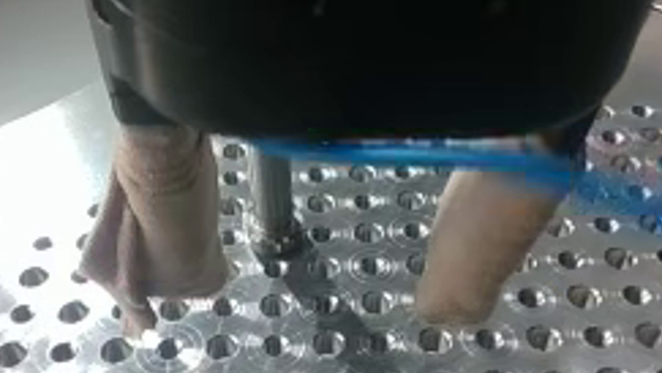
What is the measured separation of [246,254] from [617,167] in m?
0.12

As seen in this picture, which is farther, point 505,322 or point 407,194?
point 407,194

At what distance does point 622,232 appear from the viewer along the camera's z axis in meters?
0.25

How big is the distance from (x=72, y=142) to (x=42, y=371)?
9.9 cm

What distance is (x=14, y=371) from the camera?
0.21 meters

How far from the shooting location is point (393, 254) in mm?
245

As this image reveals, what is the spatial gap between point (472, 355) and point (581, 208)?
2.75 inches

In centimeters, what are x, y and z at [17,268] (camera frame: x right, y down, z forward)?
(-9.3, 2.4, 24.1)

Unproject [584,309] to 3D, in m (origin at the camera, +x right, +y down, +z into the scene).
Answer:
(0.069, 0.034, 0.230)

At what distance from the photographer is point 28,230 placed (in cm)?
25.4

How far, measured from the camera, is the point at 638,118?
0.968 feet

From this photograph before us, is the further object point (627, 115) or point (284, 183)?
point (627, 115)

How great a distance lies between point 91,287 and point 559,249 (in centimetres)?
13.7

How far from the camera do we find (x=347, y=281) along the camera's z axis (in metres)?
0.24

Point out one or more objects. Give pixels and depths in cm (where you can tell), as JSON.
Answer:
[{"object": "thin post", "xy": [271, 205], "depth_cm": 23.5}, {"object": "cable", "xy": [518, 156]}]

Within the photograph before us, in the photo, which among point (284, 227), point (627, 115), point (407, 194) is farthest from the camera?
point (627, 115)

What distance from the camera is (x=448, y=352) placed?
0.22m

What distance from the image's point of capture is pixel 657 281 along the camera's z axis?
0.24 m
